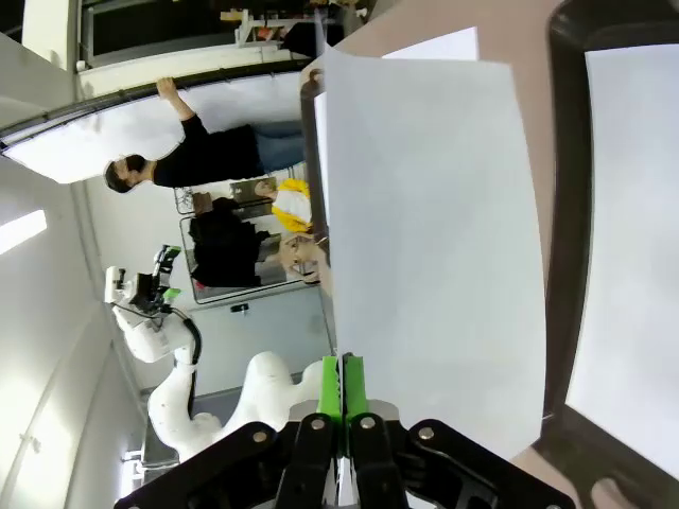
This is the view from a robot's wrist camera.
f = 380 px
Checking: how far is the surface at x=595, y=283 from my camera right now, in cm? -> 25.4
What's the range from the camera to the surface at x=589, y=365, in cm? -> 26.9
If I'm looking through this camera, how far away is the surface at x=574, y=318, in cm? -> 27.8
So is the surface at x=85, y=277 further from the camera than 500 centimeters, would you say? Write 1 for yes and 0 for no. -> 0
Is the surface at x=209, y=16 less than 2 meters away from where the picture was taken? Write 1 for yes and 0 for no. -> 0
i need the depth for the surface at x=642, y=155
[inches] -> 7.6
